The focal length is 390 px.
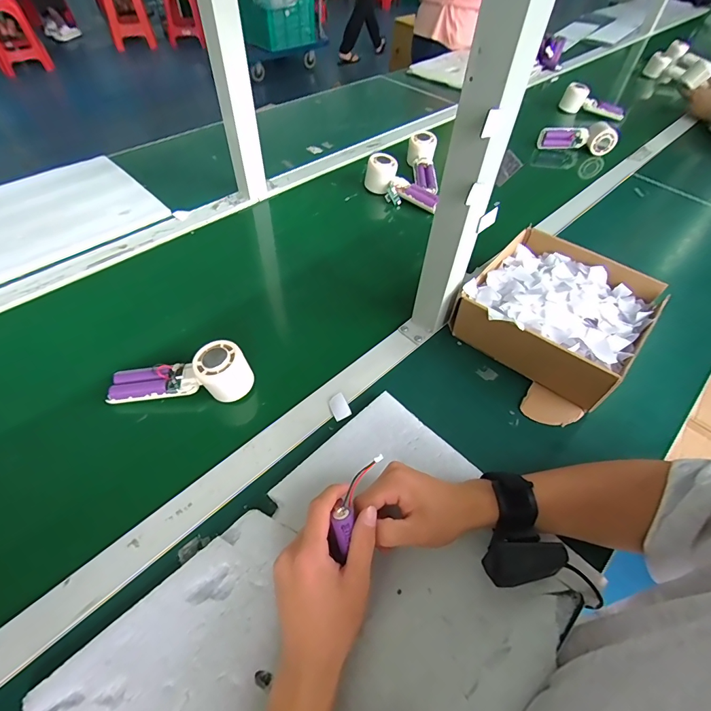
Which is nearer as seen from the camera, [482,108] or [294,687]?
[294,687]

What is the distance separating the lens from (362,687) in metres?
0.304

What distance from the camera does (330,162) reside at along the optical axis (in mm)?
822

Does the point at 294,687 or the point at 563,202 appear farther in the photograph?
the point at 563,202

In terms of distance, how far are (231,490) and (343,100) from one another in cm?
101.1

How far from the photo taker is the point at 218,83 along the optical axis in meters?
0.594

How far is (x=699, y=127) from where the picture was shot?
1.044 metres

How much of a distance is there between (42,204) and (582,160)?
1149 millimetres

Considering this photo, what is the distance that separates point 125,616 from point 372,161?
750 millimetres

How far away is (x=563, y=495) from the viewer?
1.192 ft

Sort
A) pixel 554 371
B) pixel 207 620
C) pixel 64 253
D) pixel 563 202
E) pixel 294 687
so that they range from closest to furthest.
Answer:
pixel 294 687
pixel 207 620
pixel 554 371
pixel 64 253
pixel 563 202

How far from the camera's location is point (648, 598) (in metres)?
0.329

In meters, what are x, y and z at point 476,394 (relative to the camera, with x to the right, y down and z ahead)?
(0.151, 0.049, 0.485)

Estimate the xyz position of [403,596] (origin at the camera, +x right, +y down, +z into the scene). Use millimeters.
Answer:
(43, 214, 344)

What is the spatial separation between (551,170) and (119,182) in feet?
3.226

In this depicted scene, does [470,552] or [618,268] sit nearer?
[470,552]

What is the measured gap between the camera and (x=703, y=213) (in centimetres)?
78.8

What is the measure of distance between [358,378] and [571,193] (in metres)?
0.897

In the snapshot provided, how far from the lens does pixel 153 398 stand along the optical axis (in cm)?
45.5

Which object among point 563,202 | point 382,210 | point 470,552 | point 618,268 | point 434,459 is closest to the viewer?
point 470,552

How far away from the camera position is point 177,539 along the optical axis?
0.377 metres

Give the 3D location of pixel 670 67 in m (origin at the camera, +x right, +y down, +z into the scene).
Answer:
(1.028, -0.939, 1.263)

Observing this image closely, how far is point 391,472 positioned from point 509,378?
247 mm
